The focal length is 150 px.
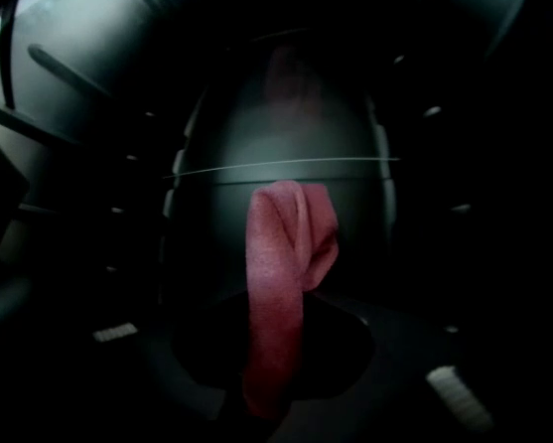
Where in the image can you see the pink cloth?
[282,273]

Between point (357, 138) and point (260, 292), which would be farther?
point (357, 138)

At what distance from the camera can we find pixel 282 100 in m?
0.160

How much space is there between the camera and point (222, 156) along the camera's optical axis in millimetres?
168

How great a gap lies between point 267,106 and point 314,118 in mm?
65

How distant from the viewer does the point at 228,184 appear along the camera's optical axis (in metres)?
0.163

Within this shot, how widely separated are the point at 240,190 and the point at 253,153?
0.149 ft

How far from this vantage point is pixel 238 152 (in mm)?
164

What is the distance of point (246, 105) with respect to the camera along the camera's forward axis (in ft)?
0.563

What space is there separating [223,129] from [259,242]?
0.172 meters

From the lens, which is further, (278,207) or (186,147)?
(186,147)

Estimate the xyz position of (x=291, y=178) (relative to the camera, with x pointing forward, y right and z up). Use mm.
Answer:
(147, 15, 44)

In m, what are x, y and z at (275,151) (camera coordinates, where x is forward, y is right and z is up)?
(0.154, -0.001, 0.077)

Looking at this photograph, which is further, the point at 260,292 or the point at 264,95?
the point at 264,95

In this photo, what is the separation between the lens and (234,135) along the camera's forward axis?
0.167 metres

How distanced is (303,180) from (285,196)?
0.061 m

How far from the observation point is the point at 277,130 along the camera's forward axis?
0.508 feet

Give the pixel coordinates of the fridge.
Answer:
(286, 140)

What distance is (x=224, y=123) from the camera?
17.5 cm
